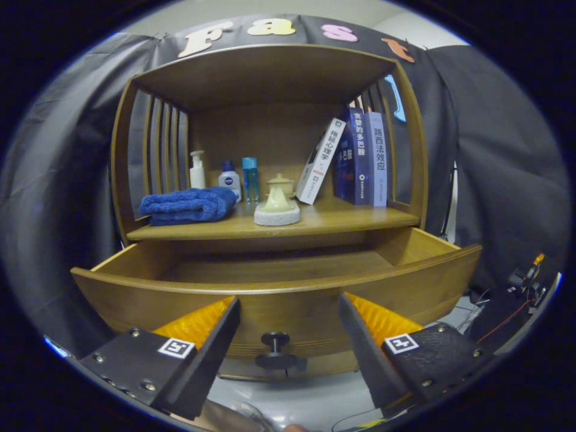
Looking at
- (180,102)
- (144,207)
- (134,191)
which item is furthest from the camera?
(134,191)

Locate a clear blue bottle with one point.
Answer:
(250, 178)

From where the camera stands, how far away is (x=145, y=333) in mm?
61

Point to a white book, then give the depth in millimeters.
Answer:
(321,161), 433 millimeters

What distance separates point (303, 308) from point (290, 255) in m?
0.313

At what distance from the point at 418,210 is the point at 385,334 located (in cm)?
30.2

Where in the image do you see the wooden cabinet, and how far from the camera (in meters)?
(416, 180), 0.294 meters

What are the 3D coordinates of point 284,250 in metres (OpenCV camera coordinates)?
(-0.010, 0.098, 0.478)

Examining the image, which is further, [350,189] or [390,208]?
[350,189]

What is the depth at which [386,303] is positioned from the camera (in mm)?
146

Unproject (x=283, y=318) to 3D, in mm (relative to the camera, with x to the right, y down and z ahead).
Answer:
(-4, 95, 139)

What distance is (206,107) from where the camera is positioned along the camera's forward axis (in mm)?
500

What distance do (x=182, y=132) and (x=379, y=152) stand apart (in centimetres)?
57.5

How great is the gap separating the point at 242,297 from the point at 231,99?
0.598 metres

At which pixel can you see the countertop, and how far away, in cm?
(321,221), 31.3 cm

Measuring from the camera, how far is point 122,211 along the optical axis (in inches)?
10.26

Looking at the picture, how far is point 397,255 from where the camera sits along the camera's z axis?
33.9 centimetres

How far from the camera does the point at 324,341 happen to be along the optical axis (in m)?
0.148

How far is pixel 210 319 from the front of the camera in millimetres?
99

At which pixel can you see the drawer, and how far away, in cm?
[278,299], 13.5 cm

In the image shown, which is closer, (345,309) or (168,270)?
(345,309)

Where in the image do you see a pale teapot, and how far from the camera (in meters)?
[278, 195], 0.315 meters

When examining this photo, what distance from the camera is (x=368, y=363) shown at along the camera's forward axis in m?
0.062
